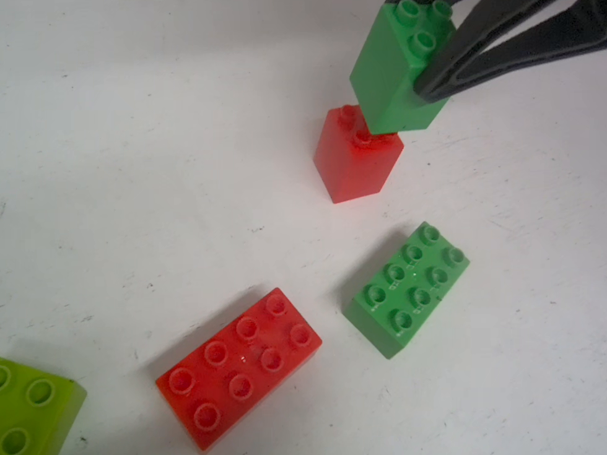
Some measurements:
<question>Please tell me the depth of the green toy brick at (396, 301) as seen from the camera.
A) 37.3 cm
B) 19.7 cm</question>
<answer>B</answer>
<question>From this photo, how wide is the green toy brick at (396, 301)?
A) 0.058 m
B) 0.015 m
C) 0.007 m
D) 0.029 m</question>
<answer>D</answer>
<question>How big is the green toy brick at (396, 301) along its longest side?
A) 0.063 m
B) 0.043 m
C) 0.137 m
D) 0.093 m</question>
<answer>A</answer>
